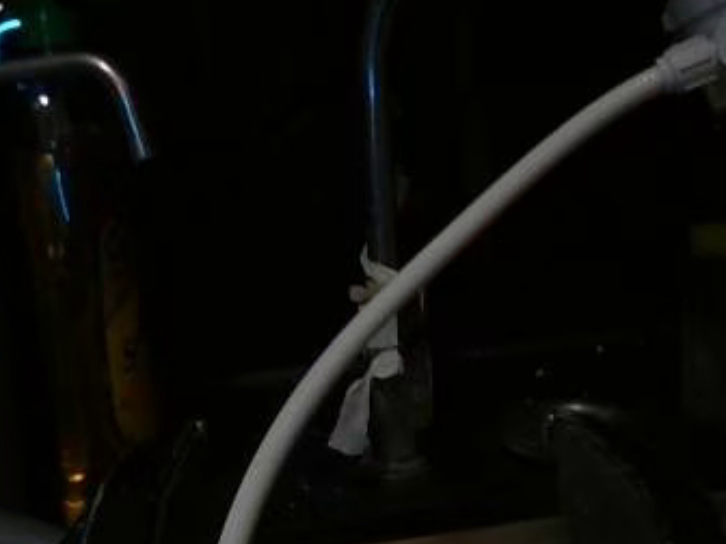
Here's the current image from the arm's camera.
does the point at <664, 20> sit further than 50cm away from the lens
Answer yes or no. no
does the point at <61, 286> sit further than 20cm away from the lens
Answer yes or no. yes
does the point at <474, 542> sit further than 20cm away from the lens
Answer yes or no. yes
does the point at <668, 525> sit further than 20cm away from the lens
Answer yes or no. no
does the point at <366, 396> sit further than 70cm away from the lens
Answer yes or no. no
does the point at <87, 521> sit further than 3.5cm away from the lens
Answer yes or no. yes
